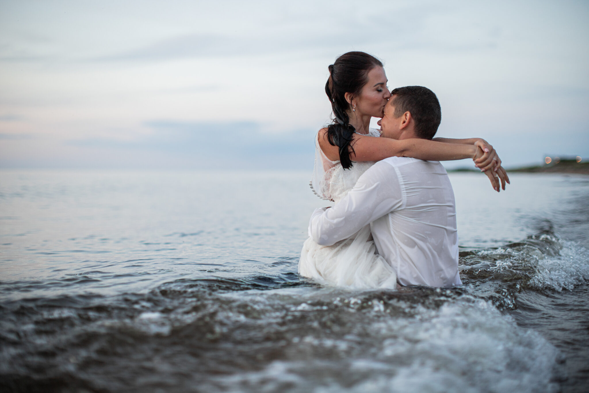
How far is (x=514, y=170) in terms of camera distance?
77688 mm

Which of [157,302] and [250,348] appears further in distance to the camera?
[157,302]

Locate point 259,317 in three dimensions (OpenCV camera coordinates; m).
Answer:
(-0.24, 0.84, 2.83)

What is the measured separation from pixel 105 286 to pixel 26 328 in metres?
1.24

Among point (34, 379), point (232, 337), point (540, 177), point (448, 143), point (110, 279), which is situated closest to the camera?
point (34, 379)

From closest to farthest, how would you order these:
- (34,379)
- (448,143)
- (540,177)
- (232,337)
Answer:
(34,379), (232,337), (448,143), (540,177)

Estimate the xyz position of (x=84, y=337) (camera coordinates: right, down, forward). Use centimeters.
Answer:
(-128, 86, 247)

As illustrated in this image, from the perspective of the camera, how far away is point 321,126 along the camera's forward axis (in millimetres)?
3764

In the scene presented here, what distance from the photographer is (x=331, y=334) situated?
2.54 metres

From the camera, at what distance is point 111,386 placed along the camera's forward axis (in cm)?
197

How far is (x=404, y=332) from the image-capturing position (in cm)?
255

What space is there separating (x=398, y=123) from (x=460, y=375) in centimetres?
196

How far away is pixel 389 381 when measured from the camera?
2010mm

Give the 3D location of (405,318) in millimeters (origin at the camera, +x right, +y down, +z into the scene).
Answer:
(759, 834, 2777)

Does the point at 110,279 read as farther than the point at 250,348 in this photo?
Yes

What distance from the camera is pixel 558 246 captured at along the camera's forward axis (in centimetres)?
720

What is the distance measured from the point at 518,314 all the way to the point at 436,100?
1.99 meters

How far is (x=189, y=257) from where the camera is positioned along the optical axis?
19.7ft

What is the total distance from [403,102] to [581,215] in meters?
11.0

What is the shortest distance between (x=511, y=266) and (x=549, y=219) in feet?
22.6

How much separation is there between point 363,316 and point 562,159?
3483 inches

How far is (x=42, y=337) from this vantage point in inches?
98.4

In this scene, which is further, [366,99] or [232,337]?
[366,99]
